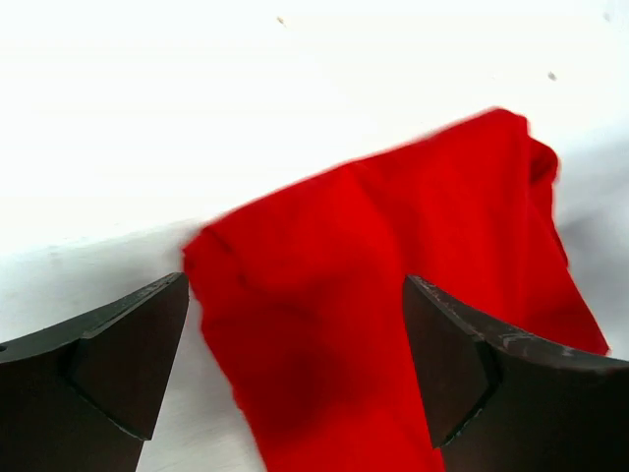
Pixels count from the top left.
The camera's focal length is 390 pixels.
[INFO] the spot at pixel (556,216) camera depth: 11.6 in
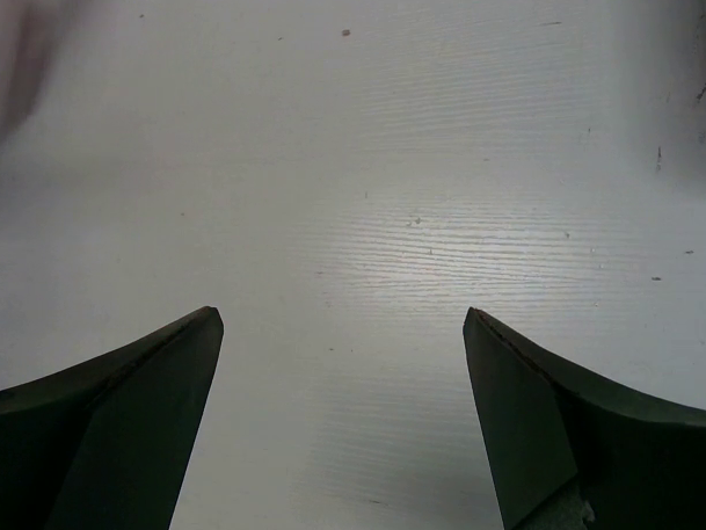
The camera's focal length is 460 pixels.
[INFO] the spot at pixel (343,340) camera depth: 11.8 in
